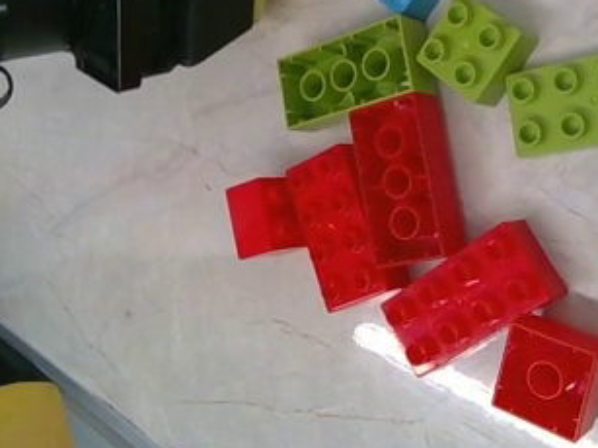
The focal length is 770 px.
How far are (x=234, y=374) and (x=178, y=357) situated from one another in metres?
0.039

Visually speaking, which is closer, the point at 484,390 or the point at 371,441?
the point at 484,390

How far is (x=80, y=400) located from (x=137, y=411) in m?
0.047

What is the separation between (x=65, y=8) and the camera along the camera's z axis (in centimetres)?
28.7

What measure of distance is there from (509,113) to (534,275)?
6.0 centimetres

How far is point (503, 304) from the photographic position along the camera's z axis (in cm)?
27.5

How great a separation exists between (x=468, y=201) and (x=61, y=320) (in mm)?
269

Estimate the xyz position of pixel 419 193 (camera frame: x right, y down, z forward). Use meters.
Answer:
(0.047, -0.012, 0.292)

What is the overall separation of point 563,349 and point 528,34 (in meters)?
0.116

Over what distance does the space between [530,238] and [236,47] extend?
0.579 feet

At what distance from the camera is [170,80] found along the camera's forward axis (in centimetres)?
40.2

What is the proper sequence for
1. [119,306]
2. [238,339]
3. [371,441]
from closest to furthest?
1. [371,441]
2. [238,339]
3. [119,306]

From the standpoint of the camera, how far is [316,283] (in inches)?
13.70

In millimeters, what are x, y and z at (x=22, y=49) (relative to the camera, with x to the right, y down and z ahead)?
(-103, -66, 289)

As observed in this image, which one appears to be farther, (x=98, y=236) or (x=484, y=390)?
(x=98, y=236)

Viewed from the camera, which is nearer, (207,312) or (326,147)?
(326,147)

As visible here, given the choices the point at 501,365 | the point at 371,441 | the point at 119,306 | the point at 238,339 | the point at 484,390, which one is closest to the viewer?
the point at 501,365

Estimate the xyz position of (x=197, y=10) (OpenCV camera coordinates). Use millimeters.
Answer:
(-41, -86, 306)

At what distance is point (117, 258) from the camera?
0.431m

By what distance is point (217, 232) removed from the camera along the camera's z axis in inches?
15.17

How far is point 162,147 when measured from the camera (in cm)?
40.8

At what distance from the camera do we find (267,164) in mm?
363

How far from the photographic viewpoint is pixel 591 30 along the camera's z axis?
10.45 inches
